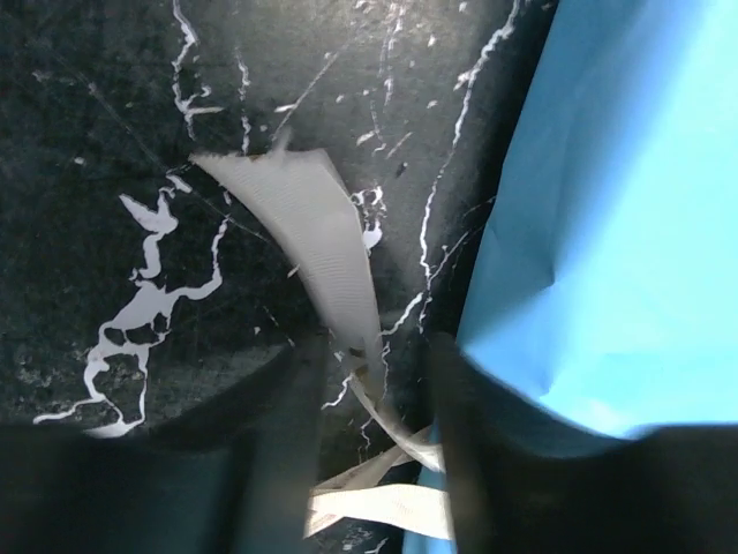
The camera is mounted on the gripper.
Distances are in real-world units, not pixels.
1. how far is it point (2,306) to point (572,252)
Roughly 5.3in.
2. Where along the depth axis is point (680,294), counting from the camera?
Estimated at 4.8in.
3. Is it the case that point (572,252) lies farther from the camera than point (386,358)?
nope
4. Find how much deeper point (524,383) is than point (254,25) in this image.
Roughly 1.2in farther from the camera.
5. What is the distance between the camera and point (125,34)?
It's about 4.0in away.
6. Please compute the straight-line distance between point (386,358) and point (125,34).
About 4.6in.
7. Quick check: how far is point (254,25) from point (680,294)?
They're about 4.7in apart.
